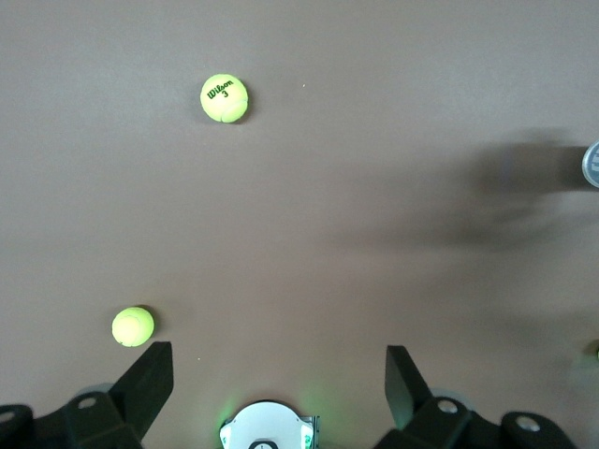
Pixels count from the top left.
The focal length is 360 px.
Of pixel (521,398) and pixel (67,161), which has the smaller depth? Return JSON.
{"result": "pixel (67,161)"}
camera to pixel (229,117) distance pls
(in cm) Return JSON.
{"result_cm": 53.5}
For this image, determine the depth of pixel (392,23). (in cm) Return JSON.
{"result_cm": 55.0}
Could you work out the distance between pixel (392,23) and pixel (94,56)? (in cm) Return JSON.
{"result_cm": 45.5}
